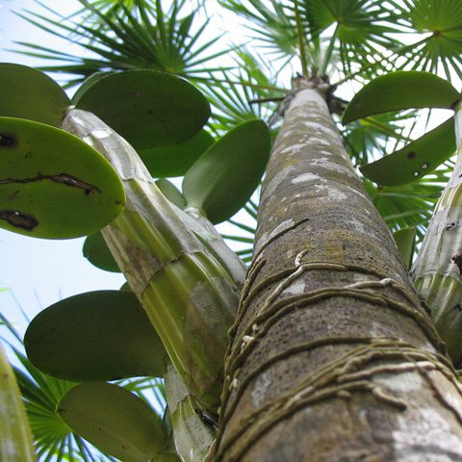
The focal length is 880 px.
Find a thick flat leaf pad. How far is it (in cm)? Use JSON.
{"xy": [147, 107], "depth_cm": 57.3}
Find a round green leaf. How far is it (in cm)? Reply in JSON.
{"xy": [95, 339], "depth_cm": 49.1}
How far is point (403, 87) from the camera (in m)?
0.57
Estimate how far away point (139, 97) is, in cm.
56.6
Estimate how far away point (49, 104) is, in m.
0.54
